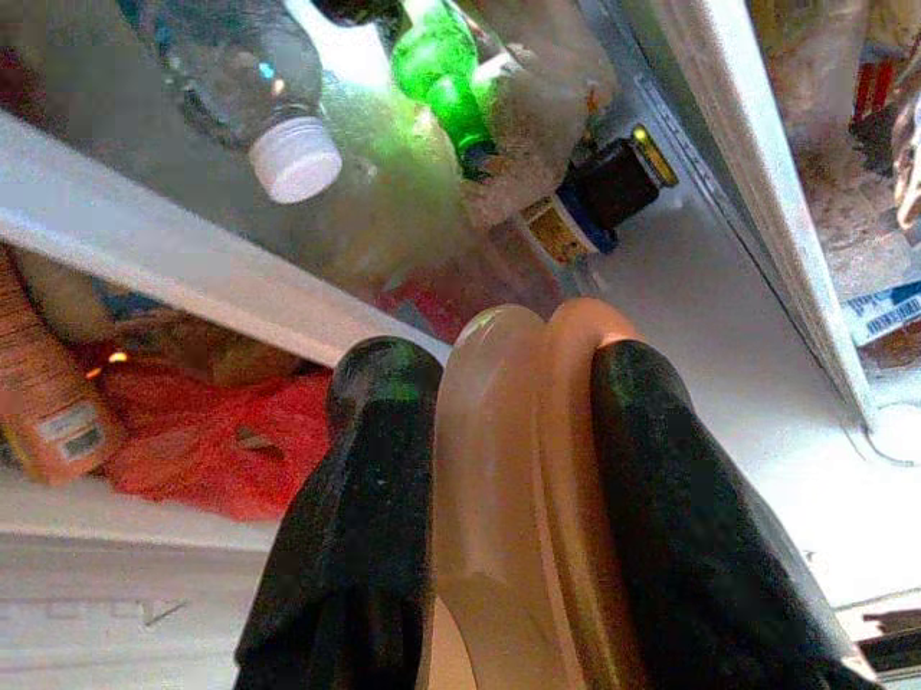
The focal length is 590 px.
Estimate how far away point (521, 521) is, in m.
0.074
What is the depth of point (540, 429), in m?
0.078
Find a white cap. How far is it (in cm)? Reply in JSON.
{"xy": [295, 157], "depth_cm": 19.8}
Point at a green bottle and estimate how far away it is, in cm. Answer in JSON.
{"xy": [448, 79], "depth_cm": 42.2}
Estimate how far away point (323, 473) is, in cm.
6.8
